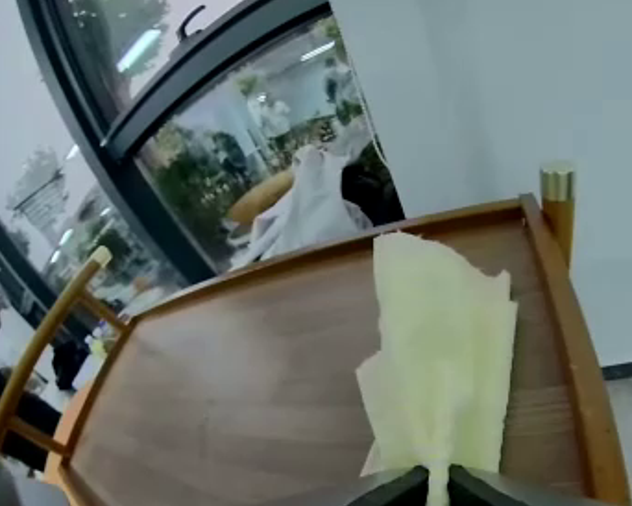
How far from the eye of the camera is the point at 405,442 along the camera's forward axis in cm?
9.8

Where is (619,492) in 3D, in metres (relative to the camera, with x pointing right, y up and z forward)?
(0.085, -0.069, 0.028)

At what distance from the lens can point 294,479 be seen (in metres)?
0.122

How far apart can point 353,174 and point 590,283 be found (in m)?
0.521

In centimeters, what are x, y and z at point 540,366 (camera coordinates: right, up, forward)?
(9.5, -4.7, 8.7)

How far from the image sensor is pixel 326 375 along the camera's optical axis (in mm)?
165

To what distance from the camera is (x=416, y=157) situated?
0.374 metres

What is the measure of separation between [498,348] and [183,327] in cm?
36.4

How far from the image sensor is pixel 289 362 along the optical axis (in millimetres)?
195

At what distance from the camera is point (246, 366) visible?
0.730ft

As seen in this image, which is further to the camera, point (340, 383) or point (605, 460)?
point (340, 383)

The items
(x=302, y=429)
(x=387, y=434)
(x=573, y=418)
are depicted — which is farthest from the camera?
(x=302, y=429)

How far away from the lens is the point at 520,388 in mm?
86

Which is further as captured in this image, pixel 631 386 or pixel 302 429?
pixel 631 386

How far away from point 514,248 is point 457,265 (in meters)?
0.057

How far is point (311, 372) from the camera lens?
0.175 metres

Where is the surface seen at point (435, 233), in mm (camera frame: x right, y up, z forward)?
(92, 19, 213)

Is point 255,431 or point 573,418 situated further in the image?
point 255,431

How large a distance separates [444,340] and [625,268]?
0.503 meters

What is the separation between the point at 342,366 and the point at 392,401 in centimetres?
5.3

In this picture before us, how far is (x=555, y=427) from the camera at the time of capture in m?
0.064

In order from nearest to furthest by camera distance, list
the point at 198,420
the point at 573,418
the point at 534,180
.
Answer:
1. the point at 573,418
2. the point at 198,420
3. the point at 534,180

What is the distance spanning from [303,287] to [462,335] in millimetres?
167
